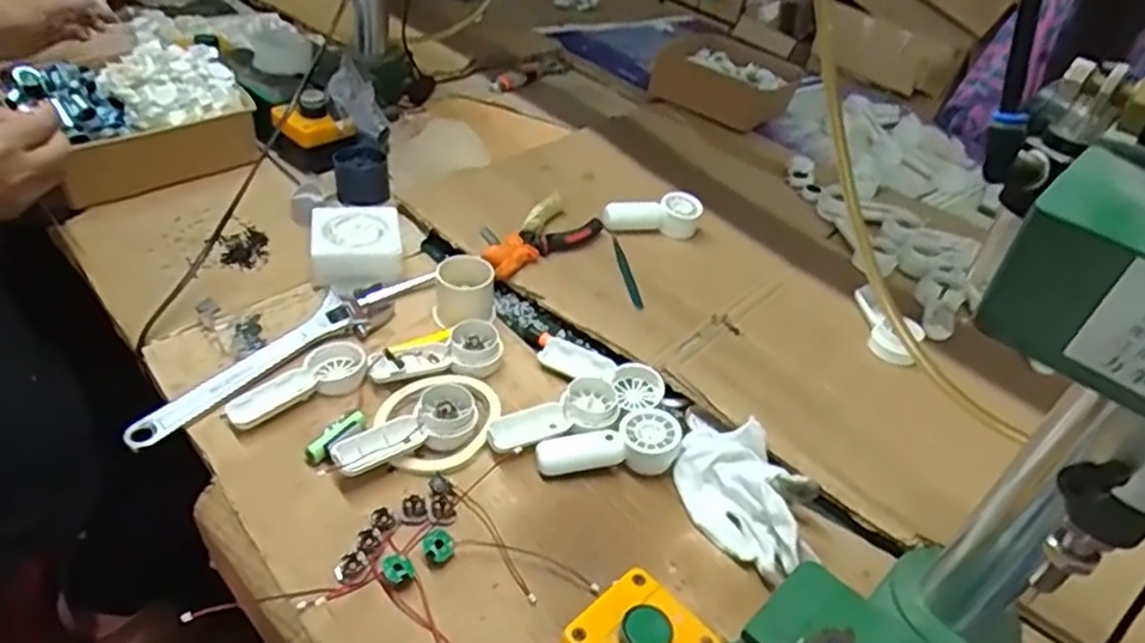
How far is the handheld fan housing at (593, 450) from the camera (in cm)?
56.2
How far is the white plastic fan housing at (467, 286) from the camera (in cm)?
66.2
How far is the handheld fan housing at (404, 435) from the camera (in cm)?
55.6
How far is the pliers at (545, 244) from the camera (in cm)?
75.5
